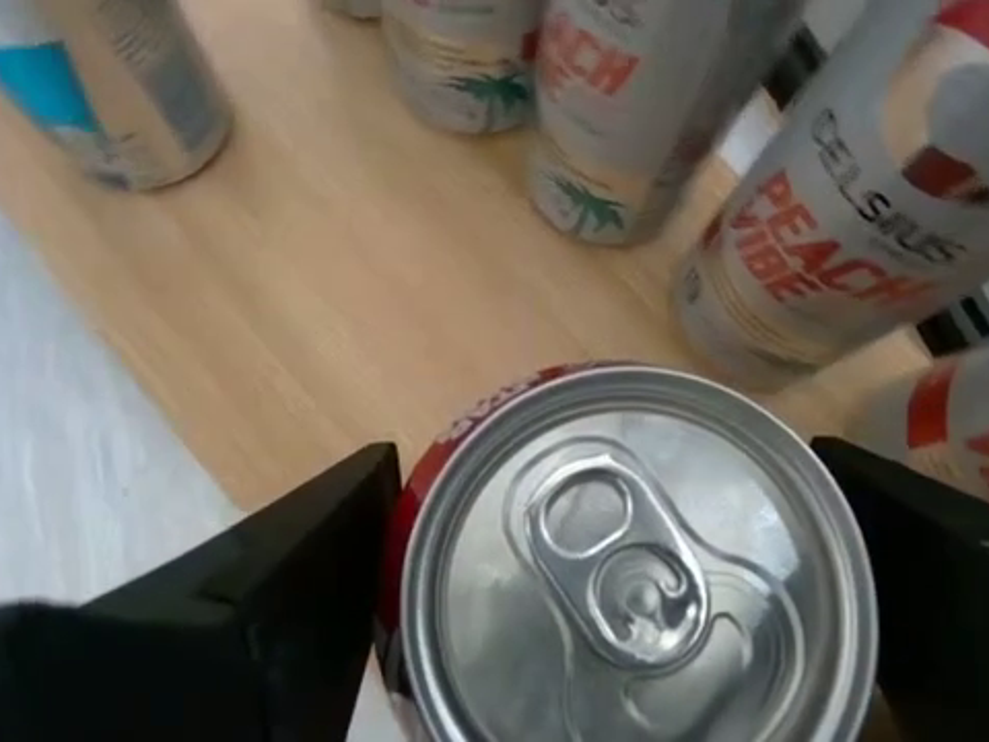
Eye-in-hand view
**How far is the red cola can at <631, 557> from where the fingertips are, in cm? Round it.**
3 centimeters

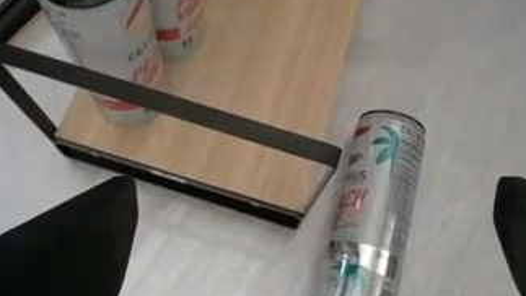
**How far is the silver can at <370, 215> from where the fingertips are, in cm? Round it.**
28 centimeters

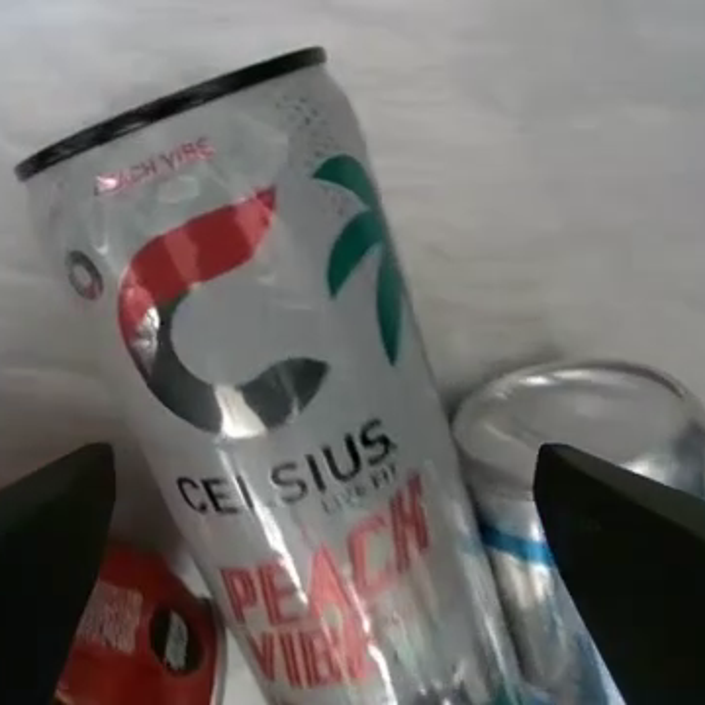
**How far is the silver peach-flavoured can at <267, 394> from where the fingertips are, in cm? Round it.**
3 centimeters

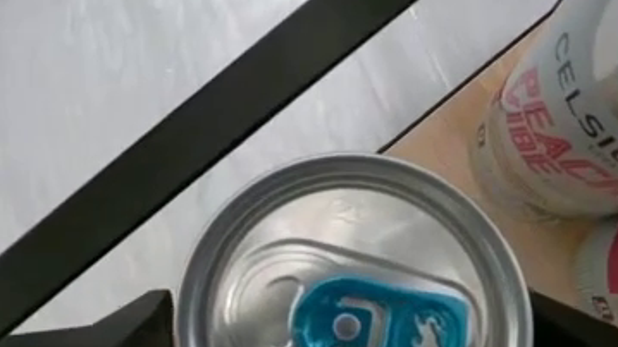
**How far is the slim blue can at <357, 335> from where the fingertips are, in cm? Round it.**
2 centimeters

